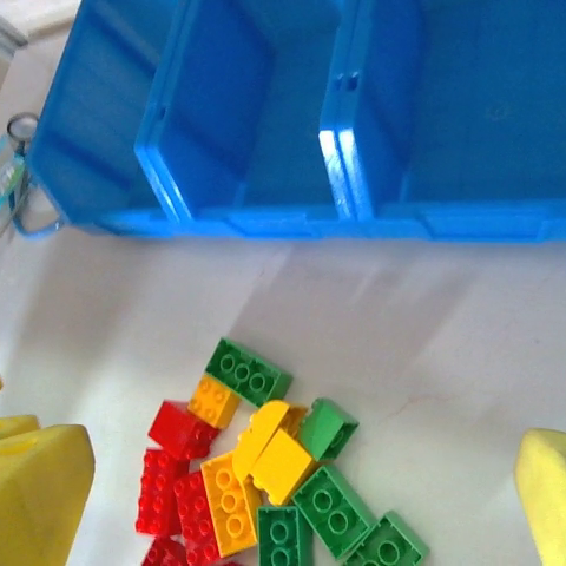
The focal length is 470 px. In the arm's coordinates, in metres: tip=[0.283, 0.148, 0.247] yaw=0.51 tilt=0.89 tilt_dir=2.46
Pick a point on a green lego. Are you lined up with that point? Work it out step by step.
Green lego: pixel (328, 429)
Going straight down, the gripper lands at: (457, 448)
Error right in the picture ~ -0.077 m
Error up in the picture ~ 0.012 m
Picture right, in the arm's axes = (cos(yaw), sin(yaw)) = (cos(0.51), sin(0.51)) = (0.873, 0.488)
Picture up, in the arm's axes = (-sin(yaw), cos(yaw)) = (-0.488, 0.873)
Move = error right * picture right + error up * picture up = -0.077 * (0.873, 0.488) + 0.012 * (-0.488, 0.873) = (-0.073, -0.027) m
Goal = tip + move = (0.283, 0.148) + (-0.073, -0.027) = (0.210, 0.121) m
Distance to move = sqrt((-0.073)**2 + (-0.027)**2) = 0.078 m
Lined up (within 0.02 m)? 0.078 >= 0.02, so no
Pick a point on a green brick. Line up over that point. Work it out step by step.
Green brick: pixel (260, 382)
Going straight down, the gripper lands at: (457, 448)
Error right in the picture ~ -0.139 m
Error up in the picture ~ 0.048 m
Picture right, in the arm's axes = (cos(yaw), sin(yaw)) = (cos(0.51), sin(0.51)) = (0.873, 0.488)
Picture up, in the arm's axes = (-sin(yaw), cos(yaw)) = (-0.488, 0.873)
Move = error right * picture right + error up * picture up = -0.139 * (0.873, 0.488) + 0.048 * (-0.488, 0.873) = (-0.145, -0.026) m
Goal = tip + move = (0.283, 0.148) + (-0.145, -0.026) = (0.138, 0.122) m
Distance to move = sqrt((-0.145)**2 + (-0.026)**2) = 0.147 m
Lined up before moving (within 0.02 m)? 0.147 >= 0.02, so no
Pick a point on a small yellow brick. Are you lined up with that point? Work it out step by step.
Small yellow brick: pixel (212, 403)
Going straight down, the gripper lands at: (457, 448)
Error right in the picture ~ -0.178 m
Error up in the picture ~ 0.033 m
Picture right, in the arm's axes = (cos(yaw), sin(yaw)) = (cos(0.51), sin(0.51)) = (0.873, 0.488)
Picture up, in the arm's axes = (-sin(yaw), cos(yaw)) = (-0.488, 0.873)
Move = error right * picture right + error up * picture up = -0.178 * (0.873, 0.488) + 0.033 * (-0.488, 0.873) = (-0.171, -0.058) m
Goal = tip + move = (0.283, 0.148) + (-0.171, -0.058) = (0.112, 0.090) m
Distance to move = sqrt((-0.171)**2 + (-0.058)**2) = 0.181 m
Lined up (within 0.02 m)? 0.181 >= 0.02, so no
